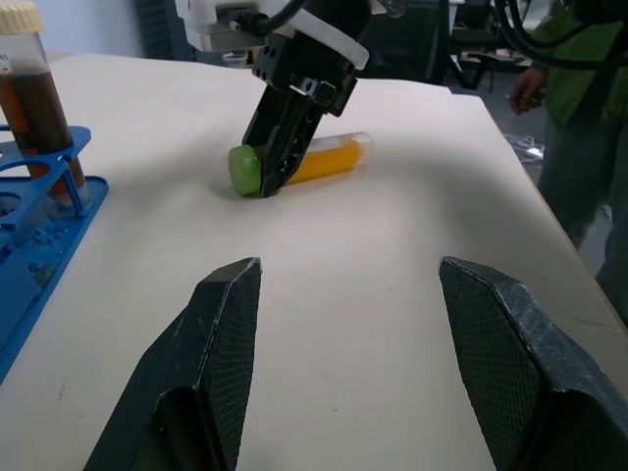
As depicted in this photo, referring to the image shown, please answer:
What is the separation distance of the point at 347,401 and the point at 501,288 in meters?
0.095

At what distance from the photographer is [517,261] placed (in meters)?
0.230

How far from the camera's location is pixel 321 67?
24.1 centimetres

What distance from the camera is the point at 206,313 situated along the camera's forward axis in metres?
0.070

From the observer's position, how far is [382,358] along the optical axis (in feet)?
0.544

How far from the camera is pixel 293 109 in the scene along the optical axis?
24.6cm

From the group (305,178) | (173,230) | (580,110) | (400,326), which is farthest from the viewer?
(580,110)

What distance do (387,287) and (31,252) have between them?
0.636 ft

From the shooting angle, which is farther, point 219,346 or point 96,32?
point 96,32

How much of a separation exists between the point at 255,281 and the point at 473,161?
303 millimetres

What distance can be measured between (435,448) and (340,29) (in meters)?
0.233

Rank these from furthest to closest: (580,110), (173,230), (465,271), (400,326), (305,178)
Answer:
1. (580,110)
2. (305,178)
3. (173,230)
4. (400,326)
5. (465,271)

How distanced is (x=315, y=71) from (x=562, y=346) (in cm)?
22.0

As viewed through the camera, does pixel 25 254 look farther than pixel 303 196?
No

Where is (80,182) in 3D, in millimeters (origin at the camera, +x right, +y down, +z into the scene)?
(-148, -36, 241)

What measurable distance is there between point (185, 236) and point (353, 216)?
10.9 cm

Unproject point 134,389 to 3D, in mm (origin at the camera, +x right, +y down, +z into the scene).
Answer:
(-29, 24, 60)

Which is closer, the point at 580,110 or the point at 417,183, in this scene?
the point at 417,183

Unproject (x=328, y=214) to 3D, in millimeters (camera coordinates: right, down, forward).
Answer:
(9, -16, 260)

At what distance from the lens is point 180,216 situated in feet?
0.823

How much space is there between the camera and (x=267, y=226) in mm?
245

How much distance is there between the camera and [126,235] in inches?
9.18

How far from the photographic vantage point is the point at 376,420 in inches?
5.61
